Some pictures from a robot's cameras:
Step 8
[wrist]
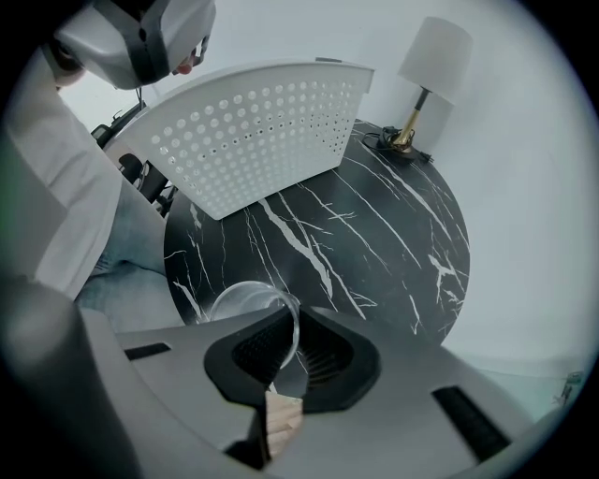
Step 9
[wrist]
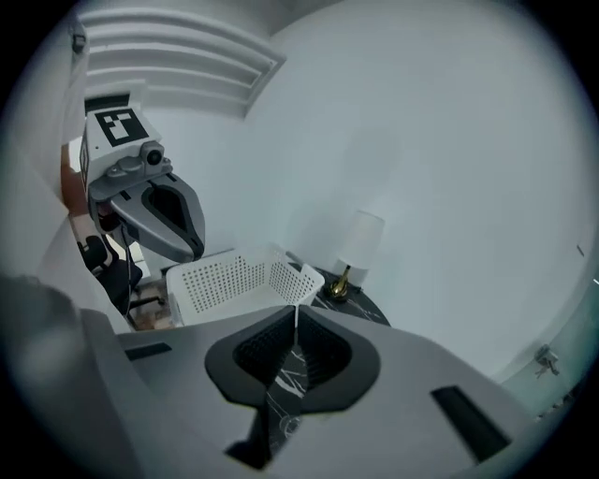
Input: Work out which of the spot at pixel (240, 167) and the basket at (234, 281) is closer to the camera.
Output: The basket at (234, 281)
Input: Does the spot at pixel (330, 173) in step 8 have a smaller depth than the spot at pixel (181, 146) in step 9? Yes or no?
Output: Yes
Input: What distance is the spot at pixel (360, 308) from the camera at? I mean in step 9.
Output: 56.9 centimetres
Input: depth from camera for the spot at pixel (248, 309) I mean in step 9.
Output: 46.2 centimetres
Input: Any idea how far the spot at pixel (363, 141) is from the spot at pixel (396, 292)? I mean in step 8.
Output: 41.9 centimetres
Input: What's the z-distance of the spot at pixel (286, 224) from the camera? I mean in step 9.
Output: 94.2 centimetres
